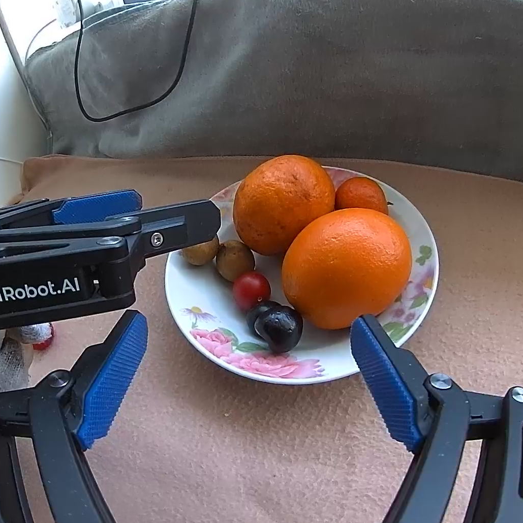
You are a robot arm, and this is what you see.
The dark round fruit at pixel x=279, y=326: how wide in centimetres? Just the number.
Answer: 2.3
what depth is the dark round fruit at pixel x=279, y=326 at
[centimetres] Just the number.
Answer: 15.6
Say the depth of the fruit-filled floral plate. [centimetres] Just the number.
Answer: 19.1
